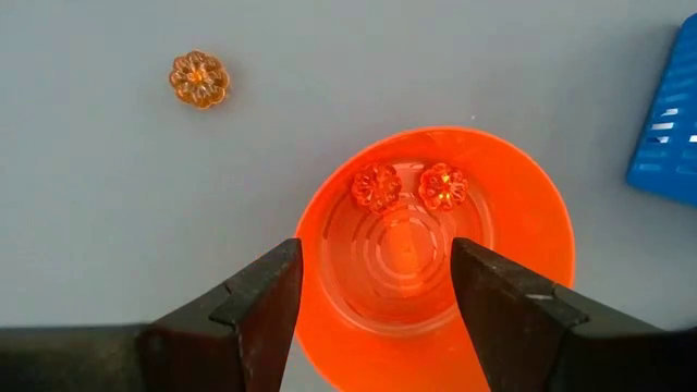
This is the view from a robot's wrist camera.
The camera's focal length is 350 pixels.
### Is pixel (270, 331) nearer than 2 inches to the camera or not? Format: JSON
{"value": false}

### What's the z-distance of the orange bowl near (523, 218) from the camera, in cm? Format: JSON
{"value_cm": 15.8}

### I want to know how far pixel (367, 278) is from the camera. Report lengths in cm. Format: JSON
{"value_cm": 17.9}

